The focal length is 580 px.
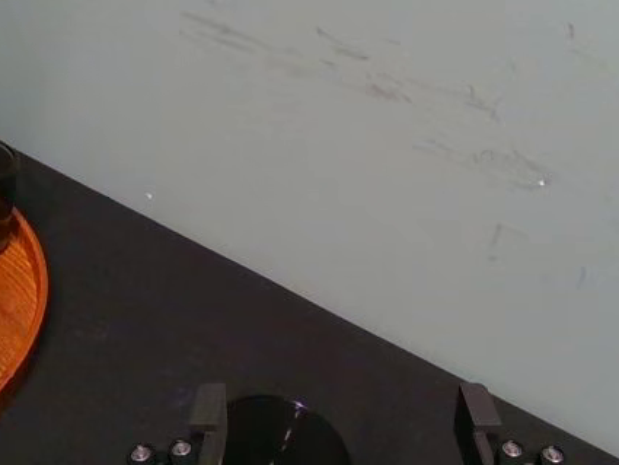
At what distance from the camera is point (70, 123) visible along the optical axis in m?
0.47

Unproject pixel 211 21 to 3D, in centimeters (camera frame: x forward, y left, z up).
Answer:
(40.5, 6.9, 14.9)

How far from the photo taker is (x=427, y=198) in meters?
0.40

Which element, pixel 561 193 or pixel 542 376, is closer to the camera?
pixel 561 193

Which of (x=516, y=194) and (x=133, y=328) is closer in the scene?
(x=133, y=328)

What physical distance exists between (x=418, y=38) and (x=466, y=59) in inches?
1.31

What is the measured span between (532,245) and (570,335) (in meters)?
0.07

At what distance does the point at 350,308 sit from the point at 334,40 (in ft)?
0.65

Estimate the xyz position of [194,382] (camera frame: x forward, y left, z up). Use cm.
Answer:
(33.0, 6.6, -8.6)

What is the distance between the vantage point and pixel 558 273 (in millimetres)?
390

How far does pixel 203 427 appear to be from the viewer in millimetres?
161

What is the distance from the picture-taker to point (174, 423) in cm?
30.0

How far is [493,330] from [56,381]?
291 mm

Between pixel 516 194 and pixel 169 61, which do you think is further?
pixel 169 61

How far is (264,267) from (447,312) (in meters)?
0.15

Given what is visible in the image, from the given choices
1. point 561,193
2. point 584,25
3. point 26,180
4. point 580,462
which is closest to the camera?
point 584,25

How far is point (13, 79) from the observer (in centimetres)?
47.7

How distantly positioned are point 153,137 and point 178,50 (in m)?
0.07

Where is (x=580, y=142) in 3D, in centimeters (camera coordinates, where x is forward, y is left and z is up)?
(35.8, -17.2, 5.7)

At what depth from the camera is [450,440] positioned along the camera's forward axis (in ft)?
1.19

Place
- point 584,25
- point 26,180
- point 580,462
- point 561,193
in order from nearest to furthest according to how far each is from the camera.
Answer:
point 584,25 → point 561,193 → point 580,462 → point 26,180

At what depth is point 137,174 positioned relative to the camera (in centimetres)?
46.9

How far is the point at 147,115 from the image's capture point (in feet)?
1.47
